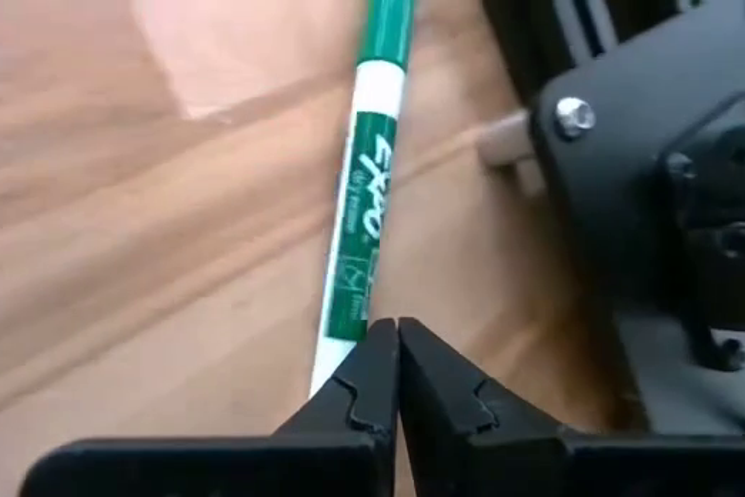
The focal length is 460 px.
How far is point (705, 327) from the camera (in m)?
0.13
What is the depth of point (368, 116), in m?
0.11
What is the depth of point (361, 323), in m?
0.11
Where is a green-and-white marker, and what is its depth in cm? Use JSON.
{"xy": [376, 99], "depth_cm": 11.3}
